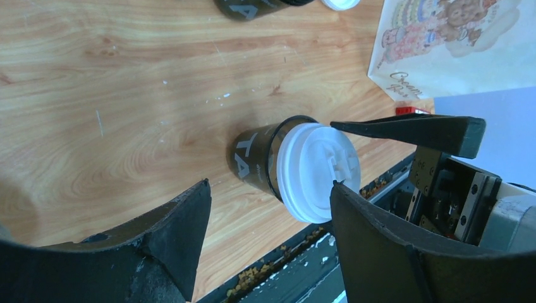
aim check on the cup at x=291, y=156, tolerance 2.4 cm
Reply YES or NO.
NO

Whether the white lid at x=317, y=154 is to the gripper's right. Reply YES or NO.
YES

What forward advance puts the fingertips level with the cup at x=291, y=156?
approx. 5.6 cm

